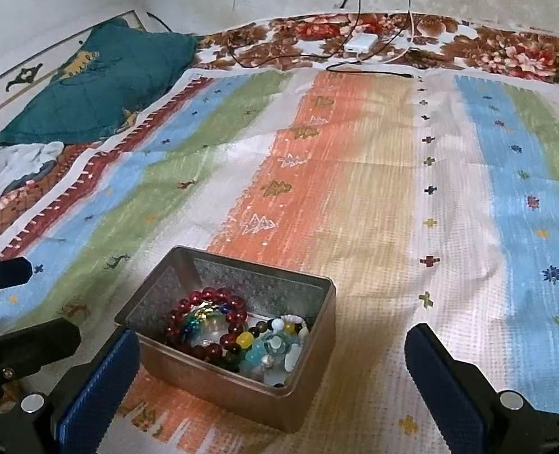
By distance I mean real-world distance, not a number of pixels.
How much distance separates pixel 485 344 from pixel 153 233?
37.2 cm

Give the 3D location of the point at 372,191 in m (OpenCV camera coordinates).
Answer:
(0.113, -0.044, 0.407)

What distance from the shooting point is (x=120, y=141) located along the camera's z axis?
668mm

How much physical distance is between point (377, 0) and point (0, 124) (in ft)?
3.87

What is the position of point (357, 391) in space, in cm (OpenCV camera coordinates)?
(5.6, 11.6, 22.1)

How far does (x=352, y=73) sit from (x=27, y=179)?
755 millimetres

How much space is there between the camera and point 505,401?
63 millimetres

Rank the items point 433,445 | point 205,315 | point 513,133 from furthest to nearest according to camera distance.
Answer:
point 513,133 → point 205,315 → point 433,445

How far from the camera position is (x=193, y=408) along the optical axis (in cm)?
23.0

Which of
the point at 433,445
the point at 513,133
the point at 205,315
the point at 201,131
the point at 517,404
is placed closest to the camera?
the point at 517,404

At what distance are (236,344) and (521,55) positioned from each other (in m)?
1.00

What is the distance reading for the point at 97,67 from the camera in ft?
2.71

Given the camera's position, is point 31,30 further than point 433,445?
Yes

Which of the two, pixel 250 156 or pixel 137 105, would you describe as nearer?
pixel 250 156

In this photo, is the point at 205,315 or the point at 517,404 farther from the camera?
the point at 205,315

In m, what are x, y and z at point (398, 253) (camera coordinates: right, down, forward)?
(0.119, 0.025, 0.329)

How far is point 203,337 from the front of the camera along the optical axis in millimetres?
285

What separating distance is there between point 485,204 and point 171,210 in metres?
0.39

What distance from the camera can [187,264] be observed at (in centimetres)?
29.4

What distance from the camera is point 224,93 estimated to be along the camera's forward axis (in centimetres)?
75.1

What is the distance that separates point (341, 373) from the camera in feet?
0.79

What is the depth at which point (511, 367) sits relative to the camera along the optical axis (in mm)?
205

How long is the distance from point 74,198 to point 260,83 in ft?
1.59
